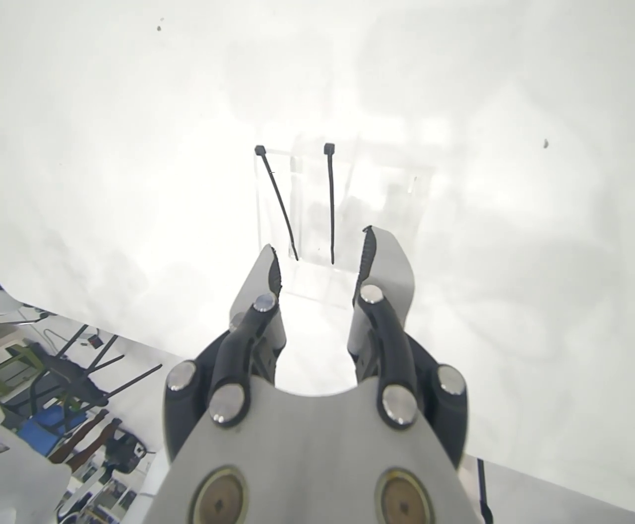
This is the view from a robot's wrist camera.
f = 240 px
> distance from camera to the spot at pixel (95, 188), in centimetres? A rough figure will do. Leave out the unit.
23
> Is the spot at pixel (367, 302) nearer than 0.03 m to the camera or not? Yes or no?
no
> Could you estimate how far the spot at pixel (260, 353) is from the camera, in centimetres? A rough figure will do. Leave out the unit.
7
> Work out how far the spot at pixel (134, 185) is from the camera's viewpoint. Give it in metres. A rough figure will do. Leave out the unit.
0.21
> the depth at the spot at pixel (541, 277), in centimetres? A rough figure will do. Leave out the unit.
14
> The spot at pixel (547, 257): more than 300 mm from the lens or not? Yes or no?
no
